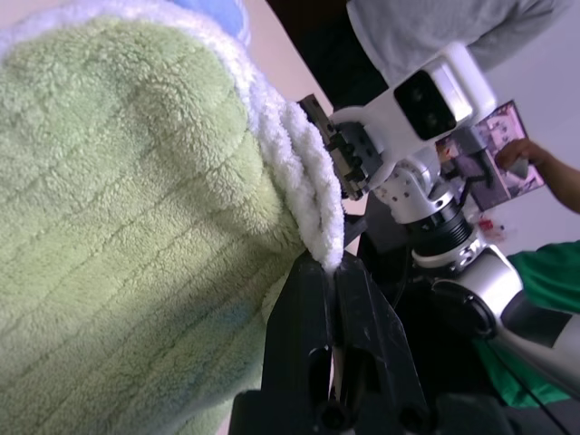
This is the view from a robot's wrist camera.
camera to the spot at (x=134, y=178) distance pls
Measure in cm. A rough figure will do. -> ~16 centimeters
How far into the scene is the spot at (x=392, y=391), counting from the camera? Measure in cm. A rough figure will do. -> ~10 centimeters
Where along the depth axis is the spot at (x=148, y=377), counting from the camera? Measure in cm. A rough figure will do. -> ~18 centimeters
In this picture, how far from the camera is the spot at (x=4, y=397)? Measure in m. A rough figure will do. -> ~0.16 meters
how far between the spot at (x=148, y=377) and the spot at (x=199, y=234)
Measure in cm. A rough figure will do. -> ~8 centimeters
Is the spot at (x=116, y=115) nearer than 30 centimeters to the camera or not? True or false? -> true
